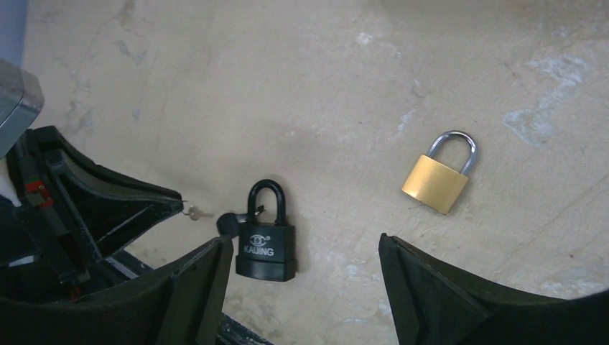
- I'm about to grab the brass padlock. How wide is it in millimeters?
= 35
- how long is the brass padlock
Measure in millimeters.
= 57
